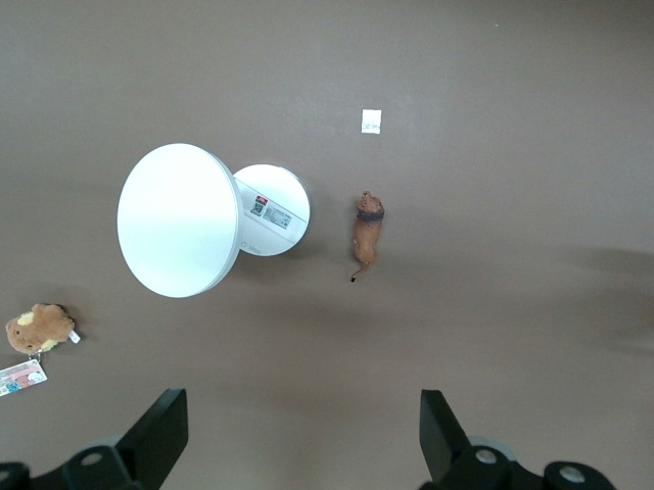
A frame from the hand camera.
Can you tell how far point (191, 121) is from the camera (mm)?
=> I'd estimate 515 mm.
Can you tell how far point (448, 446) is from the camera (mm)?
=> I'd estimate 114 mm.
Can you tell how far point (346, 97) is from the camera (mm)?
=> I'd estimate 507 mm.
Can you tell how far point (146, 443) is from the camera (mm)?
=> I'd estimate 118 mm.
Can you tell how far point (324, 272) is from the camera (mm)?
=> I'd estimate 552 mm.
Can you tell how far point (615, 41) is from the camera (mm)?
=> I'd estimate 491 mm.
